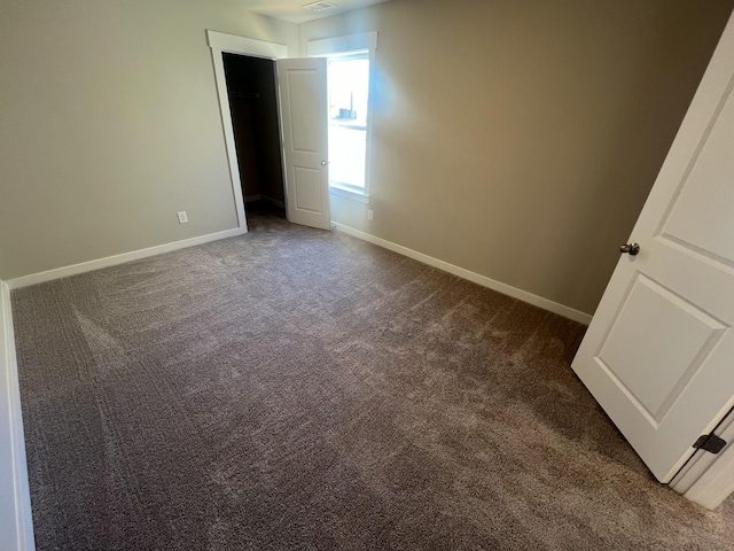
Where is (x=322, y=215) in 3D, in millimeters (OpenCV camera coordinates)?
(-576, -785, 3953)

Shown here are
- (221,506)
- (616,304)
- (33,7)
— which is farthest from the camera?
(33,7)

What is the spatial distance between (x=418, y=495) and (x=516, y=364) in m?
1.09

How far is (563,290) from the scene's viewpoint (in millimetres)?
2463

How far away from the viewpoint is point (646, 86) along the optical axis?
1.79 metres

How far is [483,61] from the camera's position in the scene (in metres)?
2.34

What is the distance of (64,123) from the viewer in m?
2.43

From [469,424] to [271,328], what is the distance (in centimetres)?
143

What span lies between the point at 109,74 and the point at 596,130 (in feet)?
12.4

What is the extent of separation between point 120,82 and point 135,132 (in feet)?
1.28

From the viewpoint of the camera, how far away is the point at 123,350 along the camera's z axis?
1950 mm

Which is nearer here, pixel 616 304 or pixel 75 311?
pixel 616 304

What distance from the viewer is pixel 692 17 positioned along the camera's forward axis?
160 cm

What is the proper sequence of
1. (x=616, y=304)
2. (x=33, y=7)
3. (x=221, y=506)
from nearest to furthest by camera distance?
(x=221, y=506) < (x=616, y=304) < (x=33, y=7)

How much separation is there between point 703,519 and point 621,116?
2.12 metres

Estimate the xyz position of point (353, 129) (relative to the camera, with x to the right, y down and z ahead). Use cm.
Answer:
(-15, -171, 354)

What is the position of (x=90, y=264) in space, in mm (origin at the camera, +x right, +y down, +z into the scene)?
(-2594, -102, 2838)

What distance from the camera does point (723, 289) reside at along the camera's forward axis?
3.67 feet

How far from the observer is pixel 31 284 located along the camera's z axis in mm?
2584

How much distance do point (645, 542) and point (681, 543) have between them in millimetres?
139

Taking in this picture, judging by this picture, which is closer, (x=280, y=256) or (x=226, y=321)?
(x=226, y=321)

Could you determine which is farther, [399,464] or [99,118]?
[99,118]

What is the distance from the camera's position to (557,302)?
251cm
